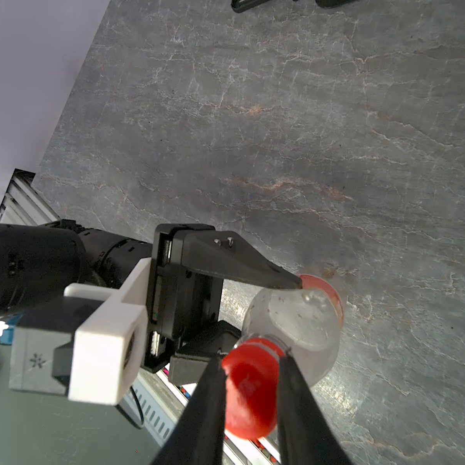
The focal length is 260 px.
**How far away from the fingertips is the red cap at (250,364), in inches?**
The separation between the fingertips and the red cap at (250,364) measures 0.4 in.

